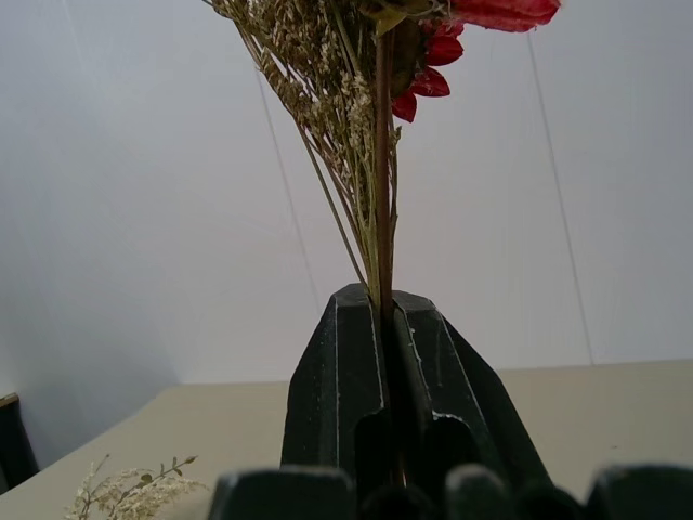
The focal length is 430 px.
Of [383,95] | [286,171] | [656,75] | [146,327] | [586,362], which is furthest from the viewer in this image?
[146,327]

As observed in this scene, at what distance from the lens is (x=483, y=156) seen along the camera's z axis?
0.561 m

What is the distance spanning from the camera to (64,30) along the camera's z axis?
83.1cm

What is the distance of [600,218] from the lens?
1.694 feet

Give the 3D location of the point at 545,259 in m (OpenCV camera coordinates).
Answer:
(0.261, 0.001, 0.552)

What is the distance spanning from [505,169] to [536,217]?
73mm

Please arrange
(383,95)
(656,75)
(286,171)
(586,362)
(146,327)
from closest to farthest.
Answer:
(383,95)
(656,75)
(586,362)
(286,171)
(146,327)

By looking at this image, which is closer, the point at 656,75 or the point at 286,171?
the point at 656,75

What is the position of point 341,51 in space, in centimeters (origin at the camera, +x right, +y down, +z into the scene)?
(0.0, -4.3, 8.9)

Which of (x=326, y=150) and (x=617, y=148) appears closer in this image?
(x=326, y=150)

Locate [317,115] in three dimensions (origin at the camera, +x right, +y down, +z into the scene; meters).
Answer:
(-0.005, -0.032, 0.094)

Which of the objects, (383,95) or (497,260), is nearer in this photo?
(383,95)

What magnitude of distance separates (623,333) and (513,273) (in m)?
0.147

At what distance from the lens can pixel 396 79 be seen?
0.092 m

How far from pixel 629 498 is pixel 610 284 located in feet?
1.864

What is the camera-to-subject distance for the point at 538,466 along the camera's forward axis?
0.056m

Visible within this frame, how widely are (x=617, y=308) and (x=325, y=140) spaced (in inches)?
22.02

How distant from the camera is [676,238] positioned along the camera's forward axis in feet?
1.600

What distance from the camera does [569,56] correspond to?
0.497 metres

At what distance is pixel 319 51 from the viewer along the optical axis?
0.092 metres

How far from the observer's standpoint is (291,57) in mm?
96

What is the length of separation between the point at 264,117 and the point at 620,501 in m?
0.716

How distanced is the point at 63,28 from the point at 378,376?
1.055 m
